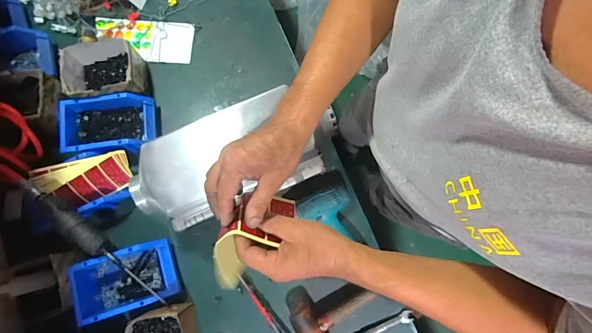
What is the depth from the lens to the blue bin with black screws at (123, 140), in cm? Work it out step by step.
Opposite edges: (58, 123), (159, 123)
Real span across the view ≈ 22.0 cm
Span in pixels = 159 - 58 = 101 px
Focal length ≈ 330 px
Distance from the camera = focal length · real span / span in pixels = 330 · 22.0 / 101 = 71.9 cm
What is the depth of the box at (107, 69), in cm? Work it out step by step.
Opposite edges: (59, 69), (146, 65)
Real span across the view ≈ 19.5 cm
Span in pixels = √((146 - 59)² + (69 - 65)²) = 87 px
Distance from the camera = focal length · real span / span in pixels = 330 · 19.5 / 87 = 74.0 cm
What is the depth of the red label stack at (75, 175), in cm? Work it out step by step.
Opposite edges: (34, 183), (128, 161)
Real span across the view ≈ 20.0 cm
Span in pixels = √((128 - 34)² + (183 - 161)²) = 97 px
Distance from the camera = focal length · real span / span in pixels = 330 · 20.0 / 97 = 68.0 cm
